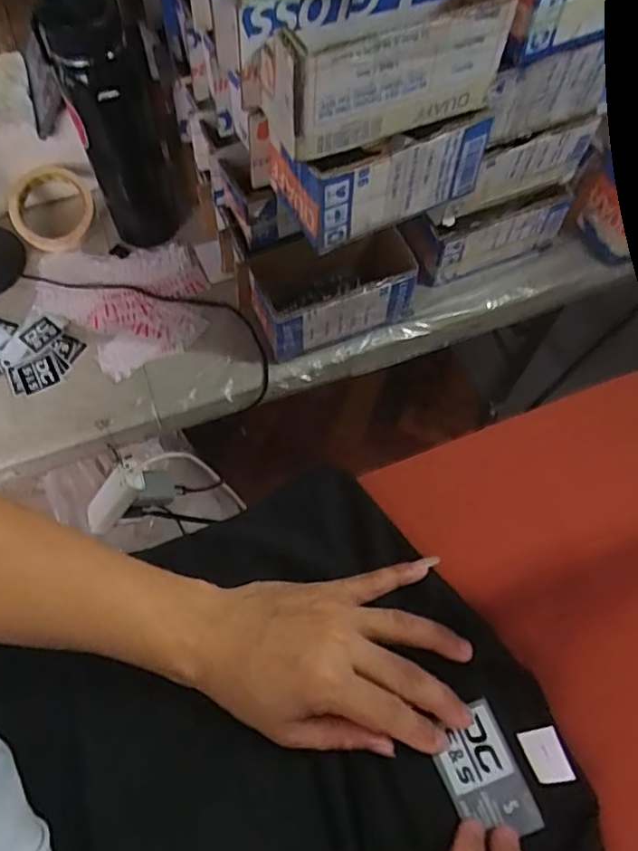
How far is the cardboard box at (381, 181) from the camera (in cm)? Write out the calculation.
Opposite edges: (270, 185), (483, 157)
Actual size ≈ 16.9 cm
Size in the image = √((483 - 270)² + (185 - 157)²) = 215 px
Focal length ≈ 590 px
Distance = focal length × actual size / size in the image = 590 × 16.9 / 215 = 46.4 cm
